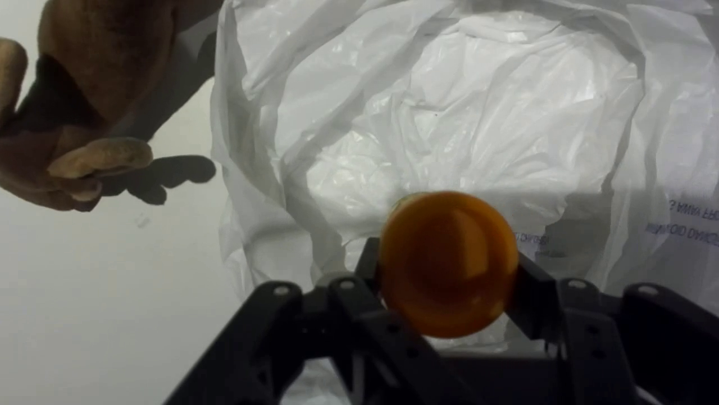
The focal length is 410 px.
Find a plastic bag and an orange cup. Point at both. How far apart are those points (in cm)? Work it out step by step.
Plastic bag: at (530, 103), depth: about 25.6 cm
Orange cup: at (447, 243), depth: about 15.1 cm
Difference in the image plane: about 10.7 cm
Depth difference = 25.6 - 15.1 = 10.5 cm
Total distance = sqrt(difference in the image plane^2 + depth difference^2) = sqrt(10.7^2 + 10.5^2) = 15.0 cm
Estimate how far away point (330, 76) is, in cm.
22.1
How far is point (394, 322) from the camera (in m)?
0.098
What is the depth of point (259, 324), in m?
0.104
